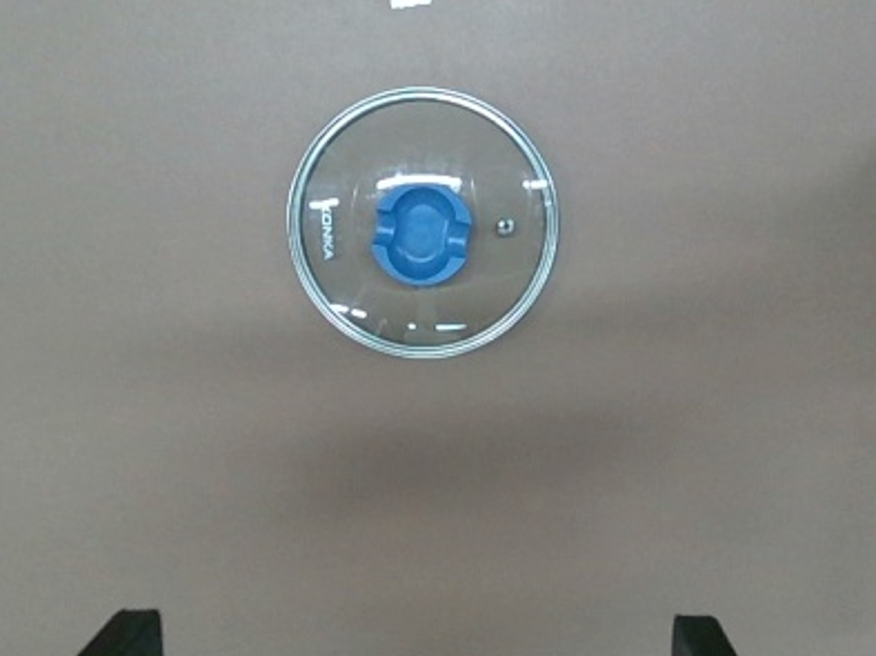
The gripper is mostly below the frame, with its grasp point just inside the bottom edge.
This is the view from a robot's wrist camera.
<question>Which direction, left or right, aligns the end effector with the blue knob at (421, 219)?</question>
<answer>Left.</answer>
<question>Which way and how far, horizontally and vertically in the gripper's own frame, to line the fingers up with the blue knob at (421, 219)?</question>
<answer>22 millimeters left, 82 millimeters up.</answer>
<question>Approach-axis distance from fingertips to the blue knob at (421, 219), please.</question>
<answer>341 millimeters.</answer>
